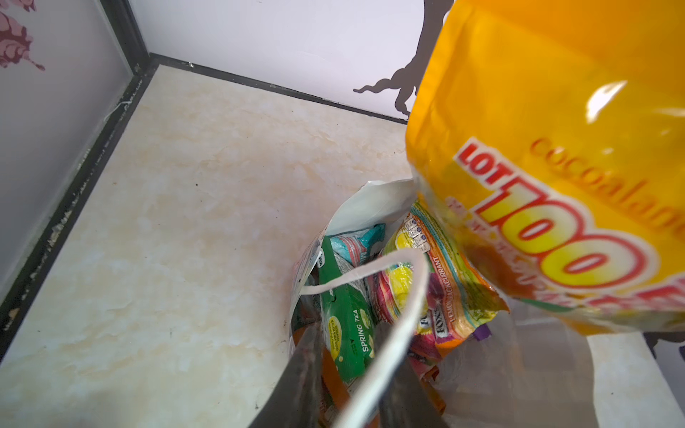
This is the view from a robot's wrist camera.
When rendering a z-buffer whose values increase with distance from the camera, which has the larger value, the green packet seen at column 348, row 321 or the yellow packet seen at column 555, row 166?
Answer: The green packet
If the green packet seen at column 348, row 321 is nudged a bit to the right in the camera view, does the horizontal gap between it and the yellow packet seen at column 555, row 166 shrink?
Answer: Yes
When laying out callouts, which side of the yellow packet seen at column 555, row 166, right or left, is farther from the gripper?
Answer: Right
